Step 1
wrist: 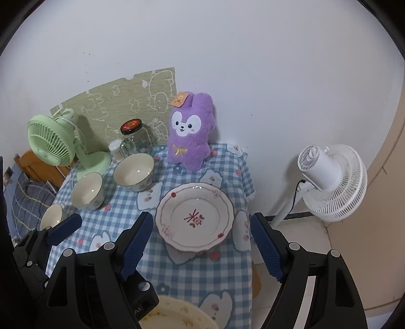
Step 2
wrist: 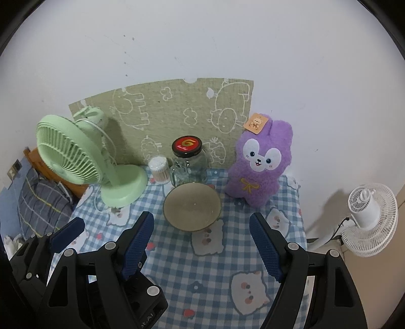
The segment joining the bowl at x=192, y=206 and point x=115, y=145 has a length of 34.5 cm.
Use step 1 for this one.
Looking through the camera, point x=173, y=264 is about 29.0 cm away.
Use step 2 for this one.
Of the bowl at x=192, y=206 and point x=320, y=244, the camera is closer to the bowl at x=192, y=206.
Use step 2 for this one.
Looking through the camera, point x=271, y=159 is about 31.4 cm away.
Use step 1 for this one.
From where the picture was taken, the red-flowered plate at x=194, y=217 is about 36.0 cm away.
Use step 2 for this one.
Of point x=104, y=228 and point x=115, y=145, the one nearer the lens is point x=104, y=228.
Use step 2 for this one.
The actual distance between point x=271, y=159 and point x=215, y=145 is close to 16.7 cm.
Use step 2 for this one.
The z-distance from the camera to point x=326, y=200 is 51.9 cm.
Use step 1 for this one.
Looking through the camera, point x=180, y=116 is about 39.7 cm away.
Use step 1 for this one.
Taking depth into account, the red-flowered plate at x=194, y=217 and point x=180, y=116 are 26.2 cm apart.
